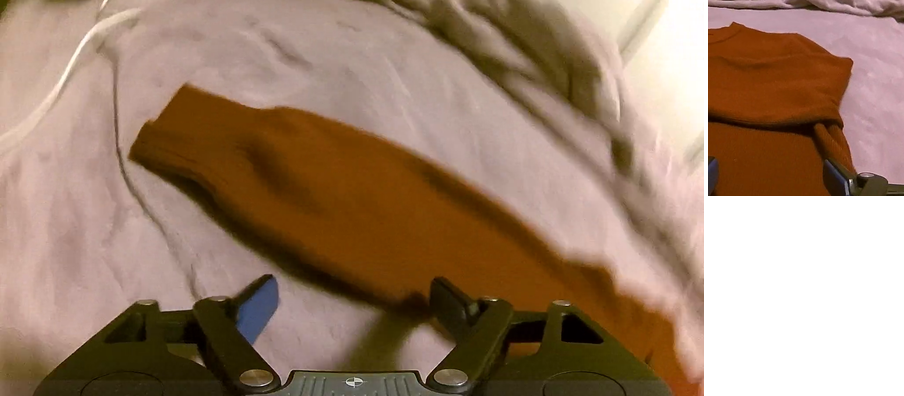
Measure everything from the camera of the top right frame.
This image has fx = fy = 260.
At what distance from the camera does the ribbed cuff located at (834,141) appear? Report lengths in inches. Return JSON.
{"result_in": 9}
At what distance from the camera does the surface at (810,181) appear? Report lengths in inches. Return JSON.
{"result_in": 7}
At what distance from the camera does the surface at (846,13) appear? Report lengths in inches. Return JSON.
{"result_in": 24}
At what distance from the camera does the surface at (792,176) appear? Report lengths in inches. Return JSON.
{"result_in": 7}
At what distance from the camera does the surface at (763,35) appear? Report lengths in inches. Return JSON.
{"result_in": 15}
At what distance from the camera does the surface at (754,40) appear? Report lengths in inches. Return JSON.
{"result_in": 15}
